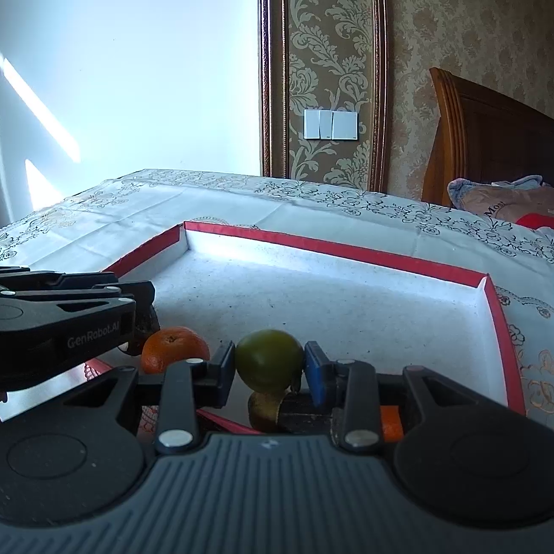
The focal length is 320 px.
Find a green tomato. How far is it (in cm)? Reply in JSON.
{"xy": [269, 356], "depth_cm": 12.8}
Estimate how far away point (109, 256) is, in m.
0.35
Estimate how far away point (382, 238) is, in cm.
38.2
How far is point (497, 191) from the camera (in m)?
0.86
